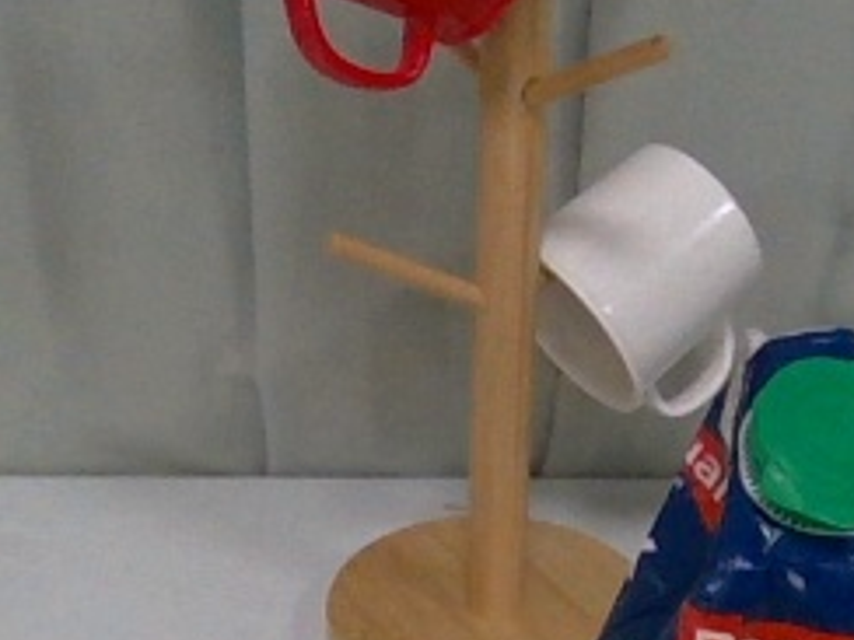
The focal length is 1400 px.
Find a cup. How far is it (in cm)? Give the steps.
Pixel: (649, 257)
Edge pixels: (611, 408), (676, 150)
Apparent size = sqrt((676 - 611)^2 + (408 - 150)^2) = 266 px
Actual size: about 9.2 cm
Distance = focal length * actual size / apparent size = 1400 * 9.2 / 266 = 48.4 cm
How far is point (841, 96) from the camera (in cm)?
51.2
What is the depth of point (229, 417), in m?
0.603
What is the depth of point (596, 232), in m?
0.464
